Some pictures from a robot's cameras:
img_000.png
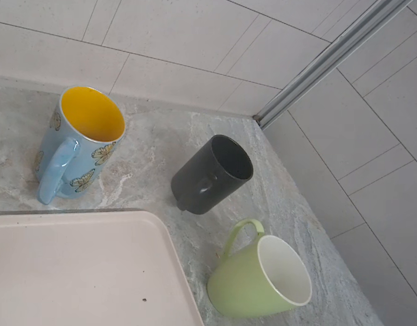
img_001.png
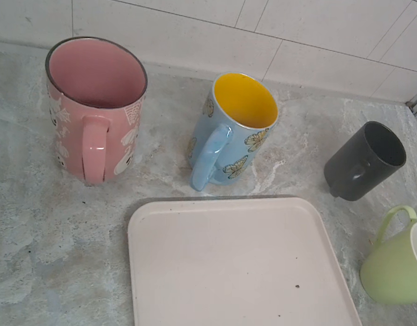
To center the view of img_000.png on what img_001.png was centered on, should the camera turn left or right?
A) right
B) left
B

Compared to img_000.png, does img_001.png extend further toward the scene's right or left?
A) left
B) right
A

